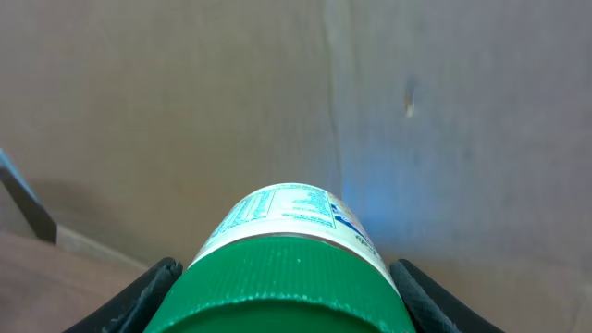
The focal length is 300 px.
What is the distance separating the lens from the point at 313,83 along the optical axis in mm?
185

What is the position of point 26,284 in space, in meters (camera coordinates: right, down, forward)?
(-0.380, 0.170, 0.423)

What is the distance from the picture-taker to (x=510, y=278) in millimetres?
191

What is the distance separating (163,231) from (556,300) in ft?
1.18

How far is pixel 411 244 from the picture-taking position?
0.695 ft

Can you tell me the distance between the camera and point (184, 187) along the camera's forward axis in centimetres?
29.7

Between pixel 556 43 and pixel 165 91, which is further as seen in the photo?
pixel 165 91

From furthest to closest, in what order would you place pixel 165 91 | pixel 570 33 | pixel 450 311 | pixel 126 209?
pixel 126 209 > pixel 165 91 > pixel 570 33 > pixel 450 311

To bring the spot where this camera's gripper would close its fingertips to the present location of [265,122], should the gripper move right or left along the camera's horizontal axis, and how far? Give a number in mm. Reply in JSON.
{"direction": "left", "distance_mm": 20}

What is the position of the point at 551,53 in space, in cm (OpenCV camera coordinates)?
(11.3, -4.9, 13.1)

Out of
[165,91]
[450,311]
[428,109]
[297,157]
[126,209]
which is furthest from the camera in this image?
[126,209]

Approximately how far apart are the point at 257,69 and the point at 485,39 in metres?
0.13

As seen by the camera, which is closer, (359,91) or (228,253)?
(228,253)

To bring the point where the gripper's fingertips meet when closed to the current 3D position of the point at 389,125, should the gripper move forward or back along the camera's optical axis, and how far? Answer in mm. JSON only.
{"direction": "forward", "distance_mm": 83}

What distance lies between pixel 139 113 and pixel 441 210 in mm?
263

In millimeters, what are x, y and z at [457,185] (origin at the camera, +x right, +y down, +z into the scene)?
(98, 12, 178)

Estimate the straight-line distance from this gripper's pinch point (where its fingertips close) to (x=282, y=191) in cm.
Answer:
2.8

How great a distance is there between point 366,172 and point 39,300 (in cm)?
46.1

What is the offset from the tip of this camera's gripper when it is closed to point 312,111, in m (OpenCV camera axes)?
(0.012, -0.069, 0.100)

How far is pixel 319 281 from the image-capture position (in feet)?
0.20

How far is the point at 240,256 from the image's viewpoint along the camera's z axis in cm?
6.9

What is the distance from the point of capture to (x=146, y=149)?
0.973 ft

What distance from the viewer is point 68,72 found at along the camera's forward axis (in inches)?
11.98

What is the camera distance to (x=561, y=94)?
13.6cm

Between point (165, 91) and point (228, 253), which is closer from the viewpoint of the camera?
point (228, 253)

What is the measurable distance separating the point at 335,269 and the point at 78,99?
358 mm

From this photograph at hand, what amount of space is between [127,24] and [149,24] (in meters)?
0.03
